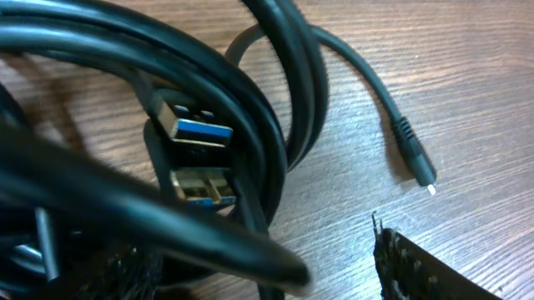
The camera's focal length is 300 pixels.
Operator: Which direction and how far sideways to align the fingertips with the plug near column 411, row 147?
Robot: Right 2.9 in
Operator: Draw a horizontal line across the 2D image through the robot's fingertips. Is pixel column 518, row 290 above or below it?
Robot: Below
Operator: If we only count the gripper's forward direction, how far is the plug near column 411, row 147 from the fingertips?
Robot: 2.8 in
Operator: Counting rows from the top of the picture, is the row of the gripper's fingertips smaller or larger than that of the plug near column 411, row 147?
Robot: Larger
